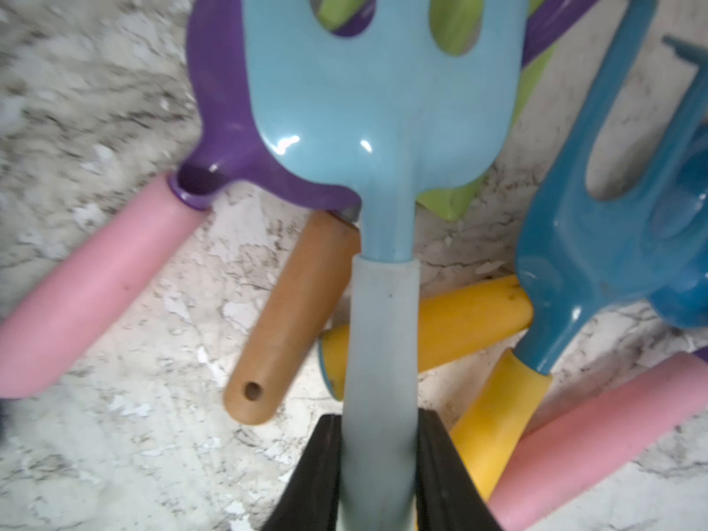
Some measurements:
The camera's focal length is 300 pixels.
which one is more distant point (525, 392) or point (54, 399)
Options: point (525, 392) | point (54, 399)
point (54, 399)
From this vantage point, how far off is point (702, 494)?
Options: 26.7 centimeters | 51.7 centimeters | 13.8 centimeters
13.8 centimeters
Please report the distance between the lens and point (567, 507).
Options: 14.2 centimeters | 9.4 centimeters
14.2 centimeters
Depth check: which is nearer the camera, point (214, 407) or point (247, 66)?
Options: point (214, 407) | point (247, 66)
point (247, 66)
How far does point (536, 317) lie from the point of view of this shot?
Options: 5.3 centimeters | 18.4 centimeters | 9.9 centimeters
9.9 centimeters
In three-dimensional space, how far apart are point (525, 392) and point (214, 407)?
Options: 18.7 centimeters | 12.7 centimeters
12.7 centimeters
Estimate the true distance between point (567, 507) and point (247, 66).
Options: 31.0 centimeters | 21.5 centimeters
21.5 centimeters
